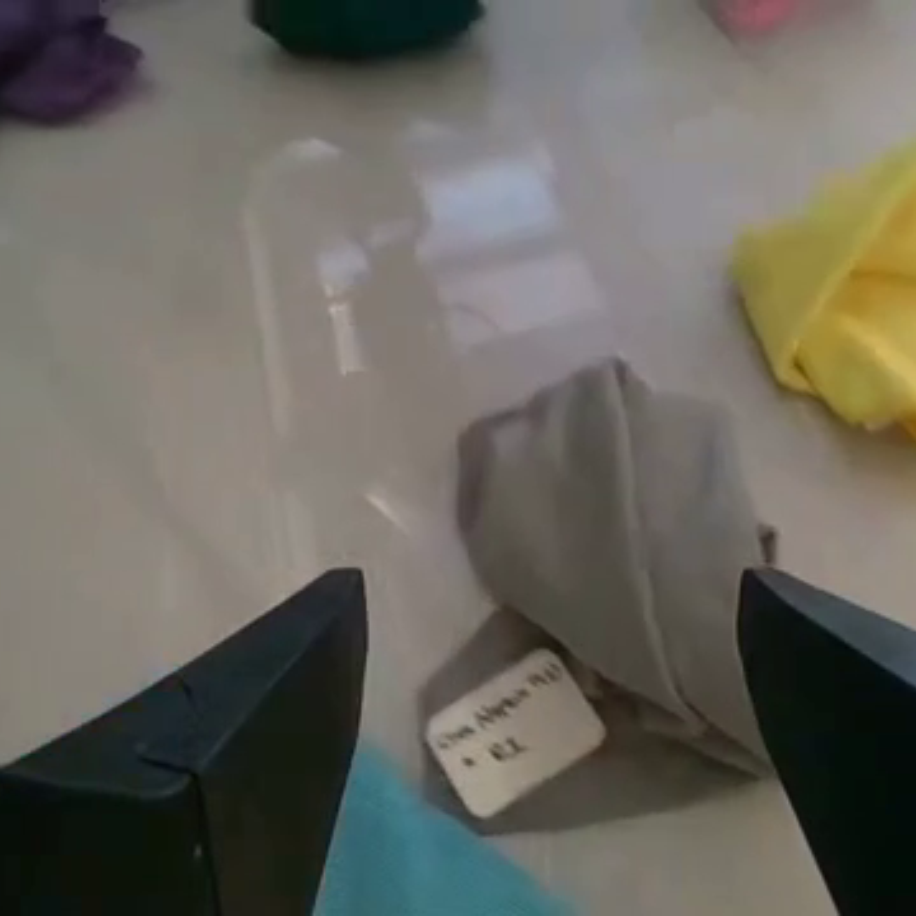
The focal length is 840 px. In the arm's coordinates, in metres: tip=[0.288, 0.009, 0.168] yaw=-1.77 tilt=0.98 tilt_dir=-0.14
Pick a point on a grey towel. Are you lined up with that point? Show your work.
Grey towel: pixel (634, 573)
Where the gripper would land, going straight down: (575, 858)
Offset right in the picture ≈ 0.022 m
Offset up in the picture ≈ 0.068 m
Picture right, in the arm's axes = (cos(yaw), sin(yaw)) = (cos(-1.77), sin(-1.77)) = (-0.198, -0.980)
Picture up, in the arm's axes = (-sin(yaw), cos(yaw)) = (0.980, -0.198)
Move = offset right × picture right + offset up × picture up = 0.022 × (-0.198, -0.980) + 0.068 × (0.980, -0.198) = (0.062, -0.035) m
Goal = tip + move = (0.288, 0.009) + (0.062, -0.035) = (0.350, -0.026) m
Length of the move = √(0.062² + (-0.035)²) = 0.071 m
Lined up (within 0.02 m)? 0.071 ≥ 0.02, so no
